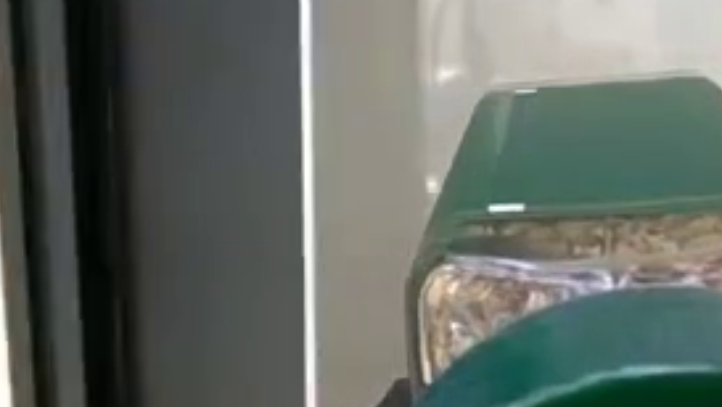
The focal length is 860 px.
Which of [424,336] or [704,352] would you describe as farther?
[424,336]

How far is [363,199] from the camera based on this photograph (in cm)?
20.2

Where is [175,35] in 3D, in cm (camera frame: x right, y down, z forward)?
(-4.7, -4.4, 24.5)

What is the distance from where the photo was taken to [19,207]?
24.5cm

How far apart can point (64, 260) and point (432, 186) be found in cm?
9.7

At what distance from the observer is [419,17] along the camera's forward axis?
22.3 centimetres

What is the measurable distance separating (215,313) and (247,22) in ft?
0.258

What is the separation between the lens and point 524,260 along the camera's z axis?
7.2 cm

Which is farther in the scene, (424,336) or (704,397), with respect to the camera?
(424,336)

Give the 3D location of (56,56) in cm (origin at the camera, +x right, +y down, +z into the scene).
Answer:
(-7.5, -3.6, 24.1)

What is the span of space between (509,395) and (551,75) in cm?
17.5

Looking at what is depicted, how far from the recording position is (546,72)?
0.218 m

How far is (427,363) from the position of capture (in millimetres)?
75

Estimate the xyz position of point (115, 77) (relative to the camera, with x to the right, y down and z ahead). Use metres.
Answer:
(-0.063, -0.033, 0.249)

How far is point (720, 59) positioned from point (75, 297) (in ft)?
0.583

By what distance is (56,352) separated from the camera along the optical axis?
24.1cm

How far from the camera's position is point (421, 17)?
8.79 inches

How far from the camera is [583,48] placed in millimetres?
216

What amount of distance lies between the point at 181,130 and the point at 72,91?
0.028 meters

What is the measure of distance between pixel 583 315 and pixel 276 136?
187 millimetres
